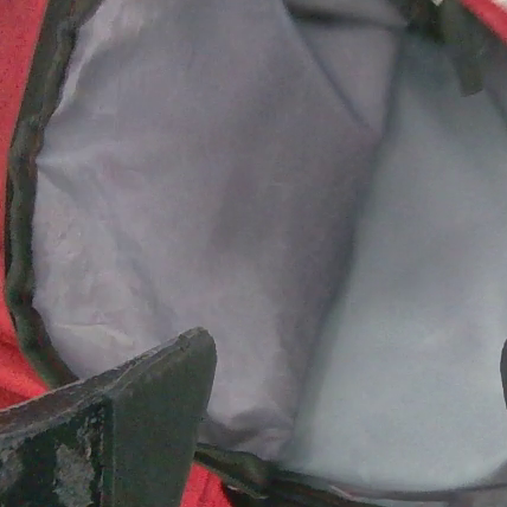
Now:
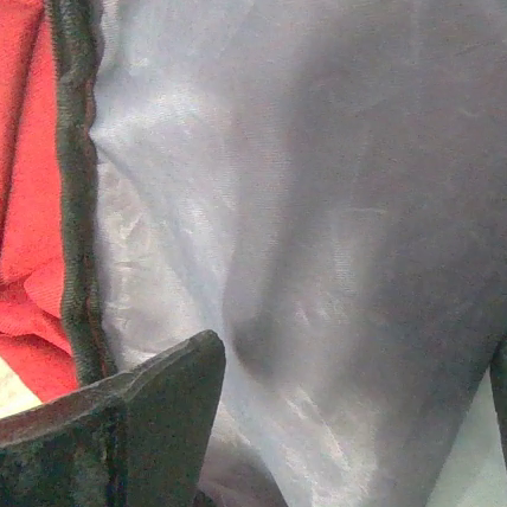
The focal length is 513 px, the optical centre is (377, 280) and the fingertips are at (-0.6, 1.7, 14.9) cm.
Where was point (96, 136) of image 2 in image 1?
[41, 163]
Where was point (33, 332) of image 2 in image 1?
out of view
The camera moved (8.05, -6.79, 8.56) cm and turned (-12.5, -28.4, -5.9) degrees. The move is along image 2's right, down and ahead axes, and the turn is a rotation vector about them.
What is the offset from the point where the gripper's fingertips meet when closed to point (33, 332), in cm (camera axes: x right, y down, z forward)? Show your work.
Same point in image 1: out of view, so can't triangulate
Depth by eye: about 22.7 cm
Right of the camera: about -15.4 cm
Down from the camera: about 2.3 cm
From the fingertips = (right, down, depth) - fingertips = (-15.4, 2.3, 22.7) - (-0.6, 1.7, 14.9) = (-14.8, 0.6, 7.8) cm
Would the fingertips close on that exact spot? no
